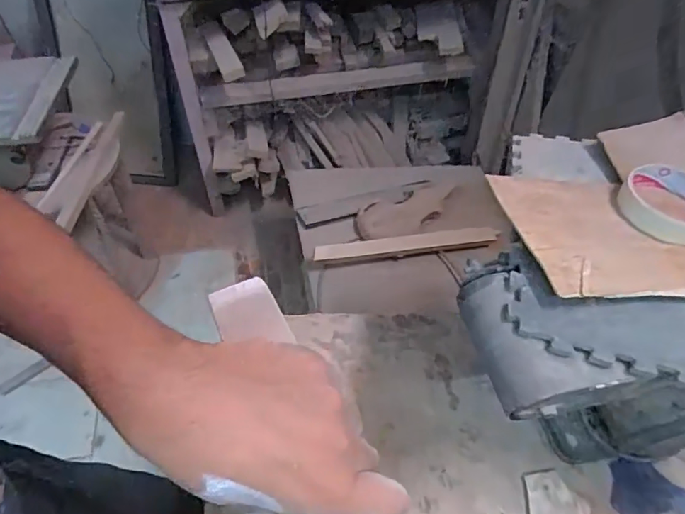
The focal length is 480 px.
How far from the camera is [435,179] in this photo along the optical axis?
4.640 feet

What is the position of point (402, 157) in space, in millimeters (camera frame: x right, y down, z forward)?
(209, -368, 1756)

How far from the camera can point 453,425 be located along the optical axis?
0.66 metres

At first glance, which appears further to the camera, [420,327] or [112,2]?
[112,2]

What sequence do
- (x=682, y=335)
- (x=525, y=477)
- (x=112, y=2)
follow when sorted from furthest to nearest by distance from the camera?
(x=112, y=2), (x=525, y=477), (x=682, y=335)

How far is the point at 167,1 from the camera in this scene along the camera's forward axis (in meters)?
1.06

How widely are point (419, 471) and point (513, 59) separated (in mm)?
1213

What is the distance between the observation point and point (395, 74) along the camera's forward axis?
1463 millimetres

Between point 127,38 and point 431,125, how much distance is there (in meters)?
1.12

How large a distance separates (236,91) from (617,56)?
1025 mm

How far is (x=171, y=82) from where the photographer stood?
1.64 m

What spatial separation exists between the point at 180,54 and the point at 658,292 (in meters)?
1.21

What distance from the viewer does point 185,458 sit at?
0.789 feet

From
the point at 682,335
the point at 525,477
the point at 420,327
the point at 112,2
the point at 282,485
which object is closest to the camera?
the point at 282,485

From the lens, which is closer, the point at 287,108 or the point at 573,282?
the point at 573,282

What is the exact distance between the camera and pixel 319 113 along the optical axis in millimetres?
1488

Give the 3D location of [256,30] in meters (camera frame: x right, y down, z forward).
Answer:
(-0.251, -0.652, 1.302)

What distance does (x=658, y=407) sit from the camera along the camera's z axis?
545 mm

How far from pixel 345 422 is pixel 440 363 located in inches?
18.12

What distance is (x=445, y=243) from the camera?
1.27m

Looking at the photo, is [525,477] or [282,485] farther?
[525,477]

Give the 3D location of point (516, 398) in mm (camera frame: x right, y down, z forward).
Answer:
(138, 111, 428)

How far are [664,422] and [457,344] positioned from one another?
9.31 inches
